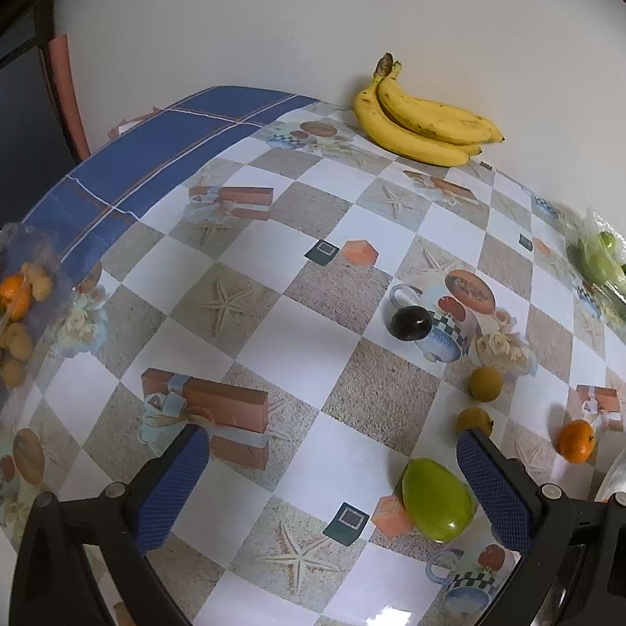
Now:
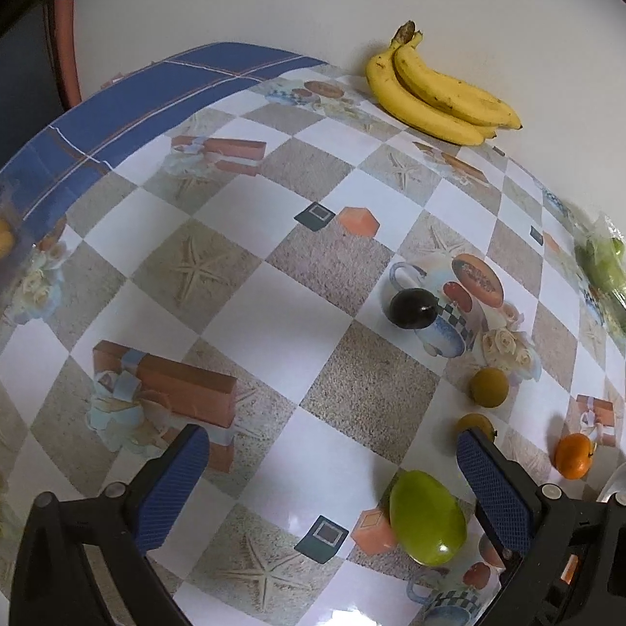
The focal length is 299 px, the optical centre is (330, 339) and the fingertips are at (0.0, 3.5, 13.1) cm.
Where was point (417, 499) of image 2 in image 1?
[427, 487]
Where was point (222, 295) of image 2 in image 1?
[249, 325]
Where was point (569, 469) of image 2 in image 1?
[572, 453]
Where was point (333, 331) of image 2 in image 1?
[344, 348]
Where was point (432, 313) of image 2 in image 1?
[427, 325]
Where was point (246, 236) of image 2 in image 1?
[265, 274]
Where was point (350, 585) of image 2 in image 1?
[374, 566]
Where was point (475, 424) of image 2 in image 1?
[475, 422]
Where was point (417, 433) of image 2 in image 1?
[424, 428]
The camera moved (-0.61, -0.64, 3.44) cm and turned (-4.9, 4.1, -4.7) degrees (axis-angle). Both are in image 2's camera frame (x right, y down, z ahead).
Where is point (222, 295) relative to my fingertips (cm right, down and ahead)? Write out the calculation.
Match in image 1: (249, 325)
Lens distortion: small
With the camera's turn undone = (249, 325) rotated by (4.9, -4.1, 4.7) degrees = (227, 291)
Shift in x = 227 - 222 = 5 px, too small to triangulate
Depth by eye ~ 16.6 cm
Right of the camera ~ -6.4 cm
Down from the camera ~ -2.6 cm
Offset = (right, down, depth) - fingertips = (-6.4, -2.6, 16.6) - (0.0, 3.5, 13.1) = (-6.4, -6.1, 3.5) cm
If I closed now, would that point be between the fingertips? no
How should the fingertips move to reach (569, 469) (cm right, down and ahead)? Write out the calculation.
Match in image 1: (572, 453)
Lens distortion: too large to triangulate
Depth by eye ~ 15.6 cm
Right of the camera ~ 18.1 cm
Down from the camera ~ 9.9 cm
Offset = (right, down, depth) - fingertips = (18.1, 9.9, 15.6) - (0.0, 3.5, 13.1) = (18.1, 6.4, 2.5) cm
If I closed now, would that point be between the fingertips? no
